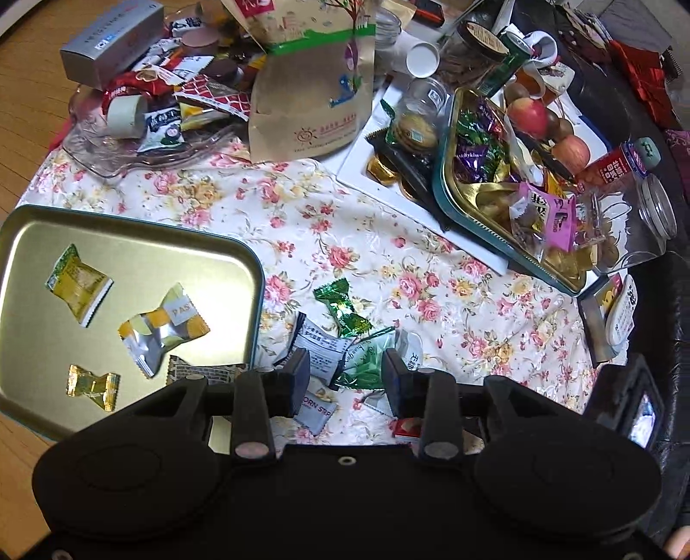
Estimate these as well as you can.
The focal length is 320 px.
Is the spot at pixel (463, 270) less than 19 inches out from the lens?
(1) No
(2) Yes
(2)
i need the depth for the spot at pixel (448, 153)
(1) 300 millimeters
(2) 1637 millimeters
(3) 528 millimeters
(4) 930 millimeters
(1)
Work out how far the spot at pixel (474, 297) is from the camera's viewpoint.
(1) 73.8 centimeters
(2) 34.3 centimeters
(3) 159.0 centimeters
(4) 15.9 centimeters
(2)
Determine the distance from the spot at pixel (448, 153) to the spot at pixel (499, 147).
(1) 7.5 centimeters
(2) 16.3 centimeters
(1)
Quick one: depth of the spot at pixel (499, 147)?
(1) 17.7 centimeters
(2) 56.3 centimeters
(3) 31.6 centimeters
(3)
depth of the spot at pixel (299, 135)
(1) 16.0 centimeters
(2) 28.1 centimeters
(2)
